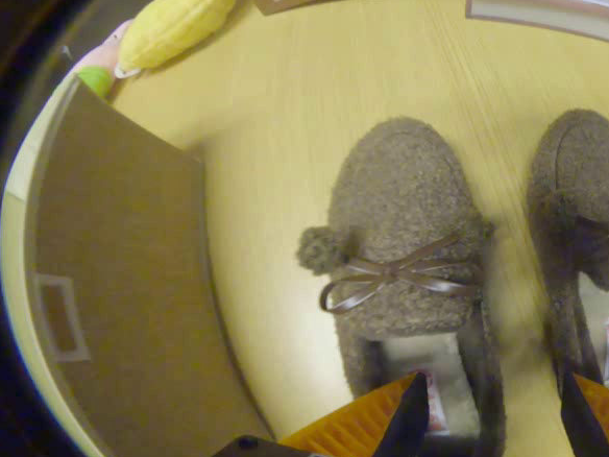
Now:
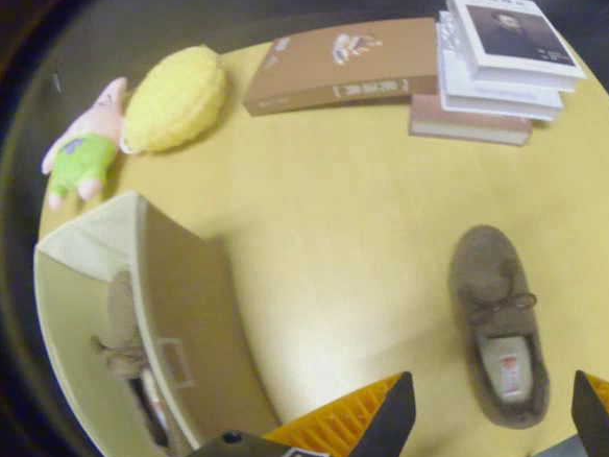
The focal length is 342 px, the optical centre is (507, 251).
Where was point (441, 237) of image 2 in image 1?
[514, 141]
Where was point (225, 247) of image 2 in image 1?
[204, 156]
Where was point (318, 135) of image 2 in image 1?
[346, 23]
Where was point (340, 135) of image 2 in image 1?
[375, 21]
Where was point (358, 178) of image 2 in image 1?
[395, 64]
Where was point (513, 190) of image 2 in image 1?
out of view
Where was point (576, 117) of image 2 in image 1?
out of view
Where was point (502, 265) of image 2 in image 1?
out of view
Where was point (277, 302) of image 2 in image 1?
[263, 229]
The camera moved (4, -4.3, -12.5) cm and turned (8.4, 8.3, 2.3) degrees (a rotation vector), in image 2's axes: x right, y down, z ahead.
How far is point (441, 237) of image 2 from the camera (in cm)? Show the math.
Same point in image 1: (514, 141)
Lens distortion: too large to triangulate
Estimated depth ≈ 38.5 cm
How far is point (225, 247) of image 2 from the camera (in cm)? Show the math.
Same point in image 1: (204, 156)
Lens distortion: too large to triangulate
Estimated depth ≈ 28.4 cm
